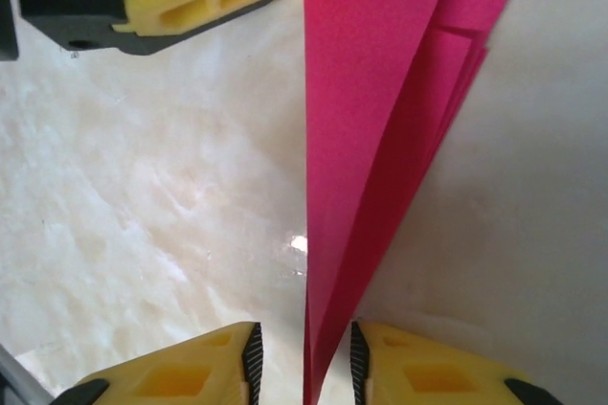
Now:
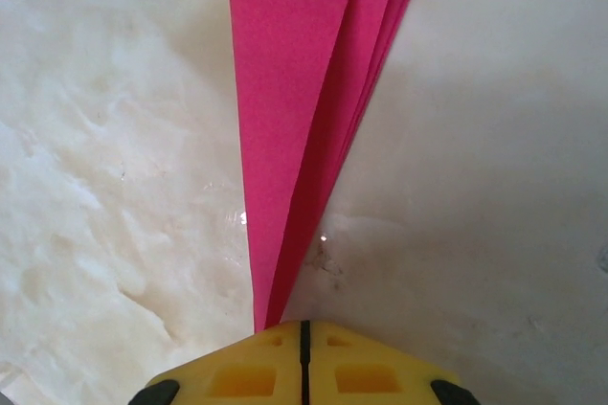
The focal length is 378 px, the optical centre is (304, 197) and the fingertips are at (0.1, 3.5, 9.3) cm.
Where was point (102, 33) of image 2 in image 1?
[193, 130]
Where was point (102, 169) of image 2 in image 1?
[189, 248]
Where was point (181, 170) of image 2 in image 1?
[263, 256]
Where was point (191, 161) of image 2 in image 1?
[272, 249]
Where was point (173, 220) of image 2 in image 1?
[255, 300]
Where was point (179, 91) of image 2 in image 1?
[262, 184]
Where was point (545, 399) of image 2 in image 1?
out of view
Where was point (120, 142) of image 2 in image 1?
[206, 225]
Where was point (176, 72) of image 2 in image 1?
[260, 167]
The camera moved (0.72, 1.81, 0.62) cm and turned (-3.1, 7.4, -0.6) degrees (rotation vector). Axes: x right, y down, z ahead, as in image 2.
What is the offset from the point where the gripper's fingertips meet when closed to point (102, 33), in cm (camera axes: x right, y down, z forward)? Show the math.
Match in image 1: (193, 130)
Lens distortion: small
Without the rotation = (193, 130) rotated by (3.1, -7.4, 0.6) degrees = (137, 103)
Shift in y = 103 - 33 = 70 px
Pixels from centre = 103 - 197 = -94 px
Depth = (focal length * move down - pixels from centre * move ahead) / shift = (378 * 1.81 - (-94) * 0.62) / 70 = (684.18 - (-58.28)) / 70 = 742.46 / 70 = 10.6 cm
Right of the camera = (x - centre x) * depth / focal length = (102 - 304) * 10.6 / 378 = -5.7 cm
Down from the camera = (y - centre y) * depth / focal length = (33 - 197) * 10.6 / 378 = -4.6 cm
From the fingertips = (right, down, depth) - fingertips = (-5.7, -4.6, 10.6) - (0.1, 3.5, 9.3) = (-5.8, -8.1, 1.3) cm
Between the fingers? no
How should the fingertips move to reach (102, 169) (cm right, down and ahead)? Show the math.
Match in image 1: (189, 248)
Lens distortion: small
Without the rotation = (189, 248) rotated by (3.1, -7.4, 0.6) degrees = (134, 228)
Shift in y = 228 - 169 = 59 px
Pixels from centre = 228 - 197 = 31 px
Depth = (focal length * move down - pixels from centre * move ahead) / shift = (378 * 1.81 - 31 * 0.62) / 59 = (684.18 - 19.22) / 59 = 664.96 / 59 = 11.3 cm
Right of the camera = (x - centre x) * depth / focal length = (102 - 304) * 11.3 / 378 = -6.0 cm
Down from the camera = (y - centre y) * depth / focal length = (169 - 197) * 11.3 / 378 = -0.8 cm
From the fingertips = (right, down, depth) - fingertips = (-6.0, -0.8, 11.3) - (0.1, 3.5, 9.3) = (-6.1, -4.3, 2.0) cm
Between the fingers? no
